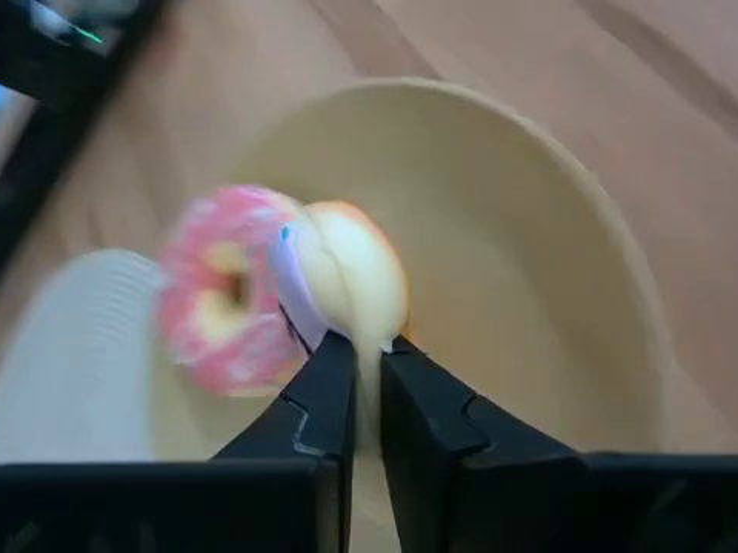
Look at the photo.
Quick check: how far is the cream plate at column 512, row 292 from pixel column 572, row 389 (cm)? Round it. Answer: 3 centimetres
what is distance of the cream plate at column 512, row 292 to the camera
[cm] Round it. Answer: 15 centimetres
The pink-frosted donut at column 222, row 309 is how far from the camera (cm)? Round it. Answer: 19 centimetres
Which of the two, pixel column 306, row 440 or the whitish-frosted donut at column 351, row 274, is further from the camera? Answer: The whitish-frosted donut at column 351, row 274
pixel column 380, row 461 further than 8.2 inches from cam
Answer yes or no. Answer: No
